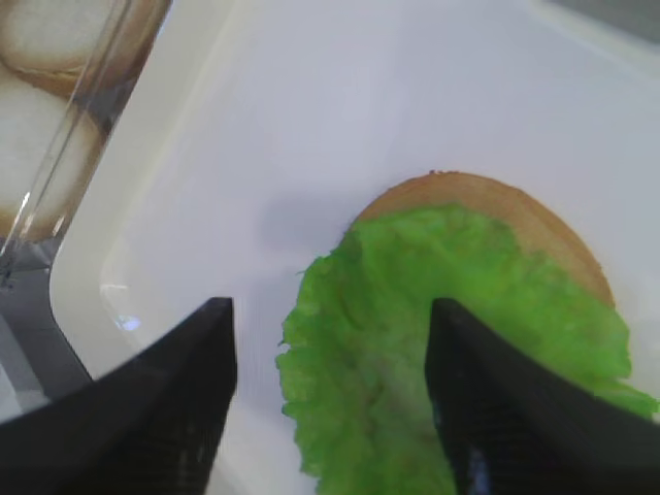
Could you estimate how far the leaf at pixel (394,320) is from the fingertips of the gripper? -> 5.3 centimetres.
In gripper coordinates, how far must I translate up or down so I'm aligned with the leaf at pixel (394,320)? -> Down: 2.2 centimetres.
